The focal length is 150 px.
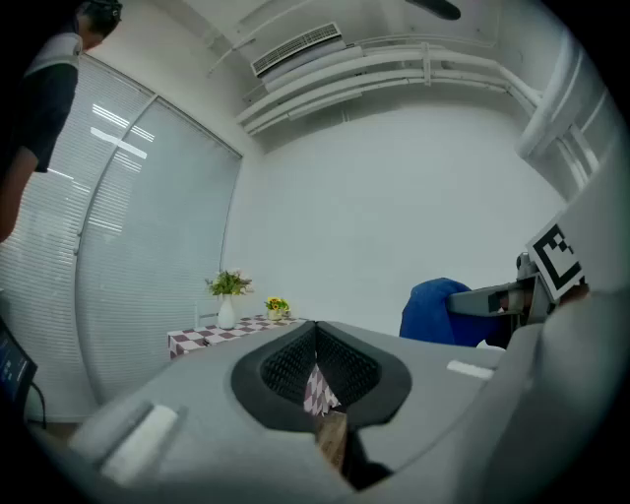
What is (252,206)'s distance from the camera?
131.9cm

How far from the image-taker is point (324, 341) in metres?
0.092

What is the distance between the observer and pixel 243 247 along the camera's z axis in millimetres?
1255

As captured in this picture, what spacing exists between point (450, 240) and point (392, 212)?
41.2 centimetres

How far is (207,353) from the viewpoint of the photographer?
0.056 m

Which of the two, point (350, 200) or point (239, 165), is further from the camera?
point (239, 165)

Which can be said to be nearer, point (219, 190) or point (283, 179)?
point (219, 190)

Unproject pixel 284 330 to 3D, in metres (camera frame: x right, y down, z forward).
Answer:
(-0.018, 0.053, 0.091)

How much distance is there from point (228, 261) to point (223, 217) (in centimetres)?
36.0

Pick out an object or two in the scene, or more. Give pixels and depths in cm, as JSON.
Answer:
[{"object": "blue cloth", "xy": [437, 309], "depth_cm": 16.2}]

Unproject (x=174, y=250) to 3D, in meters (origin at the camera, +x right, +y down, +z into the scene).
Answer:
(-0.867, 0.000, 0.740)

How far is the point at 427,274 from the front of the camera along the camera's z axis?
758 mm

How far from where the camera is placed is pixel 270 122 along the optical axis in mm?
1170

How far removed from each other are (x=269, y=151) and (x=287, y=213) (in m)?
0.827

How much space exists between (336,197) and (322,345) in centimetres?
107.2

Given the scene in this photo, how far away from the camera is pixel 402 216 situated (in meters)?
0.856

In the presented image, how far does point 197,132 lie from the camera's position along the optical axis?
0.753 metres

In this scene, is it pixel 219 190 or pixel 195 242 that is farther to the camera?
pixel 219 190
